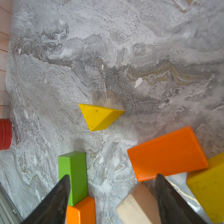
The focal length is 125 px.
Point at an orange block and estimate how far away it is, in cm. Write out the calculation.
Location: (168, 153)
Endpoints: (133, 169), (201, 145)
Apparent size = √((201 − 133)² + (169 − 145)²) = 72 px
Actual size ≈ 6.0 cm
Depth = focal length × actual size ÷ apparent size = 125 × 6.0 ÷ 72 = 10.4 cm
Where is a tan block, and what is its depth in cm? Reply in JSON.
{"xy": [135, 205], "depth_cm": 11.9}
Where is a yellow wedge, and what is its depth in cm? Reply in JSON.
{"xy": [100, 116], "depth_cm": 14.5}
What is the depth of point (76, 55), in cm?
21.7
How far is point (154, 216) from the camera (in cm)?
11.7
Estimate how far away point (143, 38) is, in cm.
15.0
